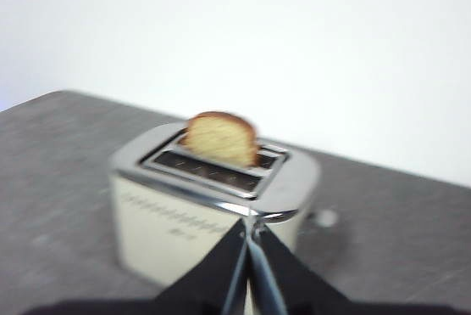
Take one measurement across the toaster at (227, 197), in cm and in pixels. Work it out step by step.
Physical size ≈ 25.4 cm
Edge pixels: (113, 210), (316, 187)
Size in pixels = √((316 − 113)² + (210 − 187)²) = 204 px
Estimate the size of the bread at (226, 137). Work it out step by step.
Physical size ≈ 9.5 cm
Edge pixels: (188, 127), (256, 146)
Size in pixels = √((256 − 188)² + (146 − 127)²) = 71 px
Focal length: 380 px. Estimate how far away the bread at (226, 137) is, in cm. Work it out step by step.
Depth = focal length × physical size ÷ size in pixels = 380 × 9.5 ÷ 71 = 50.8 cm
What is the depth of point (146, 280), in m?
0.535
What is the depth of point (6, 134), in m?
0.858
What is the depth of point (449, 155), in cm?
76.9
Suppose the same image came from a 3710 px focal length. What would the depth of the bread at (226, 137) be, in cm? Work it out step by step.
Depth = focal length × physical size ÷ size in pixels = 3710 × 9.5 ÷ 71 = 496.4 cm
